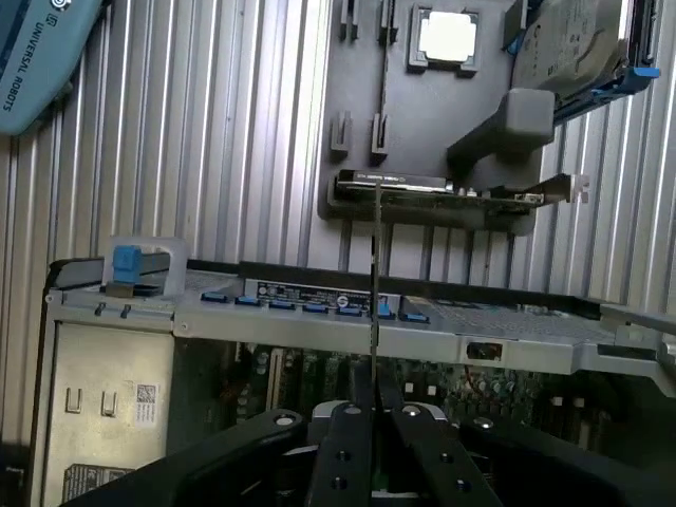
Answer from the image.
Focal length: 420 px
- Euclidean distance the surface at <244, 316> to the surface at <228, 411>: 193 mm
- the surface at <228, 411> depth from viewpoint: 379 mm
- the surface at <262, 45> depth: 388 mm
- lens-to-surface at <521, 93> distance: 252 mm
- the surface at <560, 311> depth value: 379 mm
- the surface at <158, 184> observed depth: 389 mm
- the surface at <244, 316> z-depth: 227 mm
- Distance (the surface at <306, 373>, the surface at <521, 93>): 282 mm
